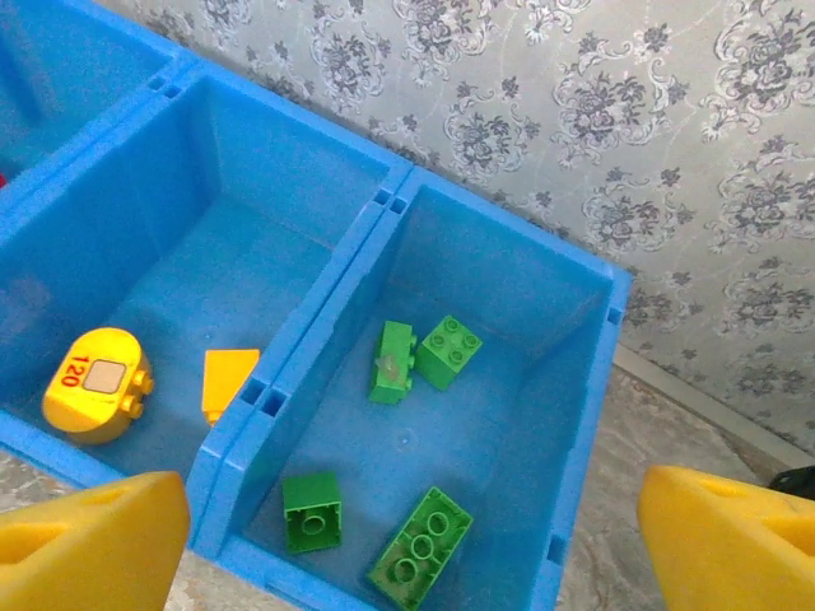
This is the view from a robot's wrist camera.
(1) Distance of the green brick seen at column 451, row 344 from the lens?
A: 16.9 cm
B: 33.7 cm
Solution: B
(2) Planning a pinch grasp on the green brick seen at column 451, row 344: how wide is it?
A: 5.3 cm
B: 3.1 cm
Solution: B
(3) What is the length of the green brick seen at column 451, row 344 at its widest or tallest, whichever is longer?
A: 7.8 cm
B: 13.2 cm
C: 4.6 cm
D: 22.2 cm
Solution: C
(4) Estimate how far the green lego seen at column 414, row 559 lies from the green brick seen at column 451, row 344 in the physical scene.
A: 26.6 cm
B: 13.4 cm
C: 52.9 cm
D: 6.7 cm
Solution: B
